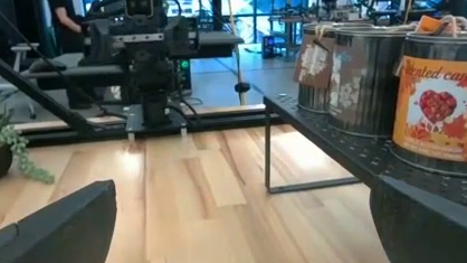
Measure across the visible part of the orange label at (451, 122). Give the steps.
True size: about 6.5 cm
Edge pixels: (447, 160), (458, 62)
Size in pixels = sqrt((458 - 447)^2 + (160 - 62)^2) = 99 px
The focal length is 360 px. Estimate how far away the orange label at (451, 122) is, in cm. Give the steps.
Distance from the camera = focal length * true size / size in pixels = 360 * 6.5 / 99 = 23.6 cm
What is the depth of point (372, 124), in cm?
31.9
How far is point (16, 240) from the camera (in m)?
0.066
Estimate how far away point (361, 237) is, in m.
0.405
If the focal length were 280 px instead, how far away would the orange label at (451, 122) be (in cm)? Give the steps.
Distance from the camera = focal length * true size / size in pixels = 280 * 6.5 / 99 = 18.4 cm
